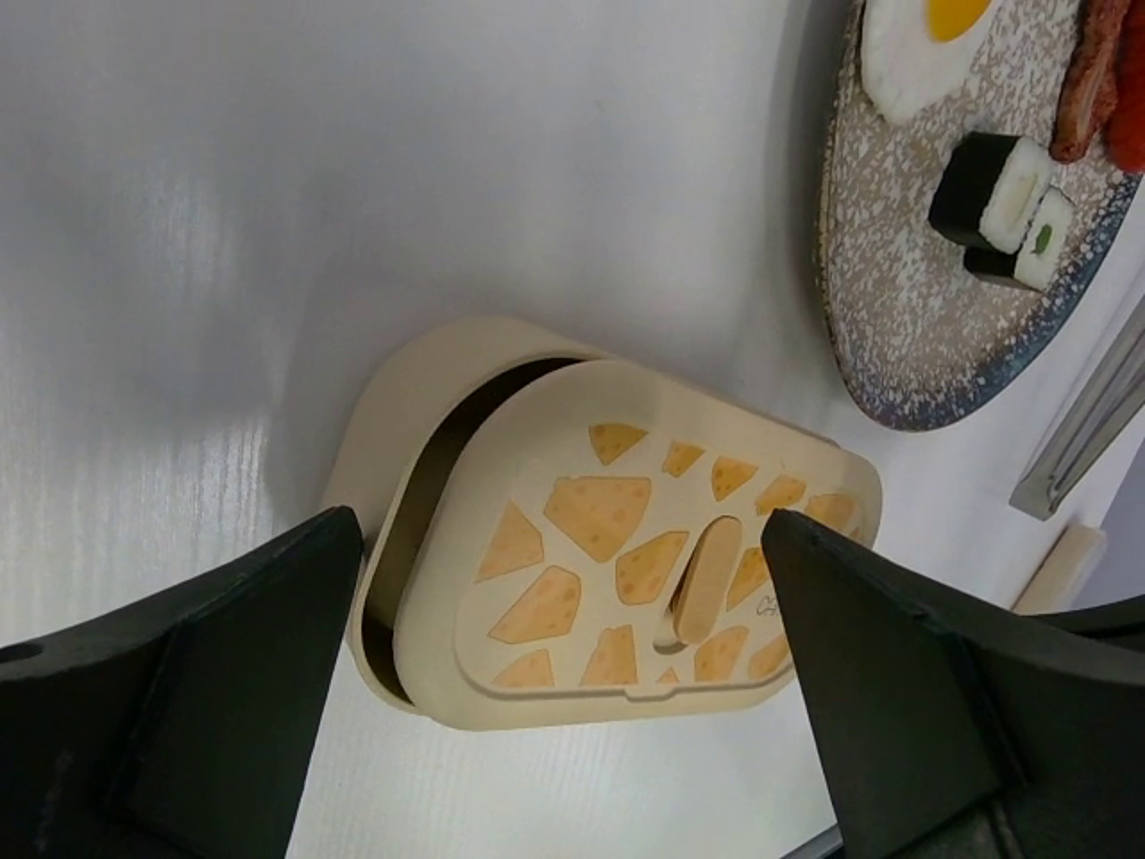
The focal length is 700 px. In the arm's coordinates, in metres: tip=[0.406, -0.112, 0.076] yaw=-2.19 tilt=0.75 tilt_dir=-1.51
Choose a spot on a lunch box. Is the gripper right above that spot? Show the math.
Lunch box: pixel (562, 505)
Spot straight below the gripper: (529, 498)
Offset right in the picture ≈ 0.009 m
Offset up in the picture ≈ -0.004 m
Picture right, in the arm's axes = (cos(yaw), sin(yaw)) = (cos(-2.19), sin(-2.19)) = (-0.580, -0.814)
Picture up, in the arm's axes = (-sin(yaw), cos(yaw)) = (0.814, -0.580)
Move = offset right × picture right + offset up × picture up = 0.009 × (-0.580, -0.814) + (-0.004) × (0.814, -0.580) = (-0.008, -0.005) m
New position = tip + move = (0.406, -0.112) + (-0.008, -0.005) = (0.398, -0.117) m
Distance to move = √((-0.008)² + (-0.005)²) = 0.009 m
Lined up (within 0.02 m)? 0.009 < 0.02, so yes
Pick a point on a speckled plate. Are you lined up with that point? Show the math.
Speckled plate: pixel (932, 340)
Spot straight below the gripper: (529, 498)
Offset right in the picture ≈ 0.250 m
Offset up in the picture ≈ -0.011 m (as if seen from straight overhead; perspective puts the point's pixel above the landing spot)
Picture right, in the arm's axes = (cos(yaw), sin(yaw)) = (cos(-2.19), sin(-2.19)) = (-0.580, -0.814)
Picture up, in the arm's axes = (-sin(yaw), cos(yaw)) = (0.814, -0.580)
Move = offset right × picture right + offset up × picture up = 0.250 × (-0.580, -0.814) + (-0.011) × (0.814, -0.580) = (-0.154, -0.197) m
New position = tip + move = (0.406, -0.112) + (-0.154, -0.197) = (0.252, -0.309) m
Distance to move = √((-0.154)² + (-0.197)²) = 0.250 m
Lined up (within 0.02 m)? 0.250 ≥ 0.02, so no
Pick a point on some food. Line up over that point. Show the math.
Food: pixel (1027, 269)
Spot straight below the gripper: (529, 498)
Offset right in the picture ≈ 0.270 m
Offset up in the picture ≈ 0.024 m
Picture right, in the arm's axes = (cos(yaw), sin(yaw)) = (cos(-2.19), sin(-2.19)) = (-0.580, -0.814)
Picture up, in the arm's axes = (-sin(yaw), cos(yaw)) = (0.814, -0.580)
Move = offset right × picture right + offset up × picture up = 0.270 × (-0.580, -0.814) + 0.024 × (0.814, -0.580) = (-0.137, -0.234) m
New position = tip + move = (0.406, -0.112) + (-0.137, -0.234) = (0.269, -0.346) m
Distance to move = √((-0.137)² + (-0.234)²) = 0.271 m
Lined up before moving (within 0.02 m)? 0.271 ≥ 0.02, so no
